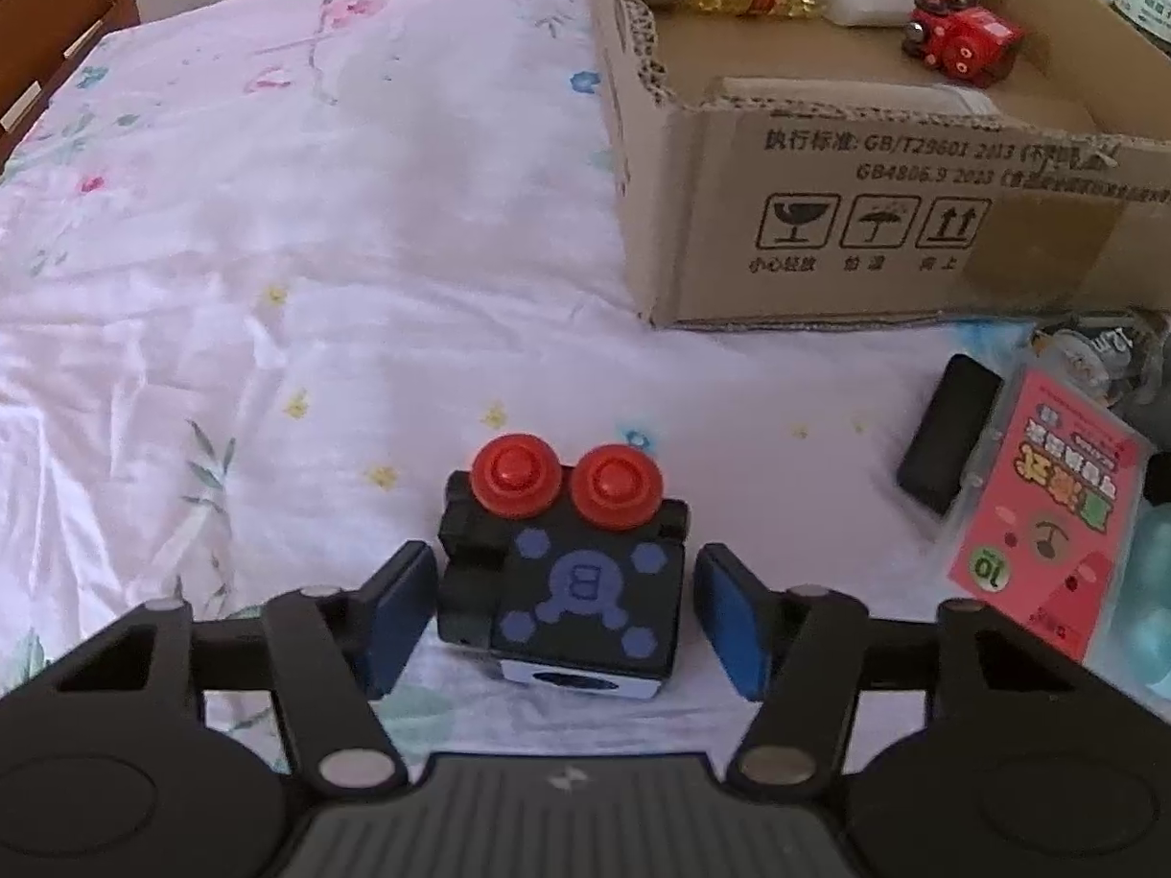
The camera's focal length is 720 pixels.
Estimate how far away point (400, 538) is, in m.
0.165
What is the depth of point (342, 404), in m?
0.185
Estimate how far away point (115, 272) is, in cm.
21.5
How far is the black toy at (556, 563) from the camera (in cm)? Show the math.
Real size ≈ 4.7 cm
Edge pixels: (445, 551), (683, 577)
Size in the image = √((683 - 445)² + (577 - 551)²) = 239 px
Distance from the camera = focal length · real size / size in the image = 720 · 4.7 / 239 = 14.2 cm
